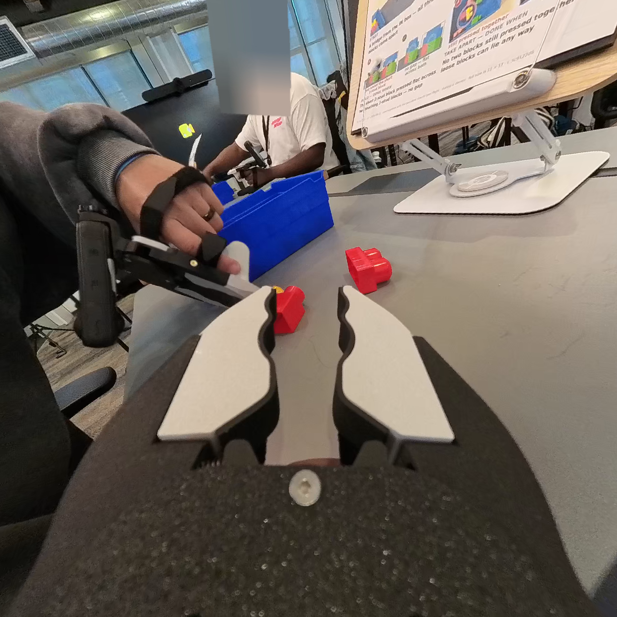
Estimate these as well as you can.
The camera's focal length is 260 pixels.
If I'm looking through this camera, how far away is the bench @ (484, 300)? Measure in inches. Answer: The bench @ (484, 300) appears at a camera distance of 8.7 inches.
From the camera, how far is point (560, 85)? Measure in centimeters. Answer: The estimated depth of point (560, 85) from the camera is 21.0 centimeters.
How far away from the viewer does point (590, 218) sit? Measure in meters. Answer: From the viewpoint of this photo, point (590, 218) is 0.248 meters away.
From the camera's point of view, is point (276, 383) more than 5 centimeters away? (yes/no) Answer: Yes
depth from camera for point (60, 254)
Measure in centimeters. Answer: Relative to the camera, point (60, 254) sits at a depth of 33.5 centimeters.
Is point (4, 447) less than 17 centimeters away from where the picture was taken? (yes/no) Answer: No
